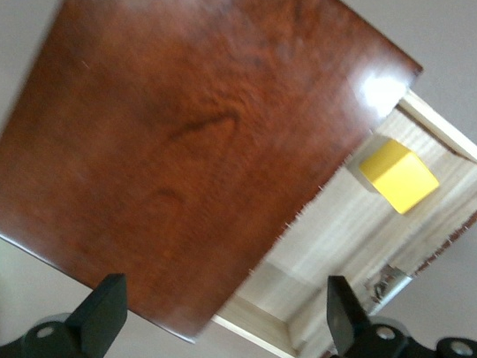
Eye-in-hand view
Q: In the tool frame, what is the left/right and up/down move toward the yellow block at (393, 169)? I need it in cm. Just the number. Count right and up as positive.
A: 15.1, 4.2
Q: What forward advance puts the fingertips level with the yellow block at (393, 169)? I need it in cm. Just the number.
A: 17.3
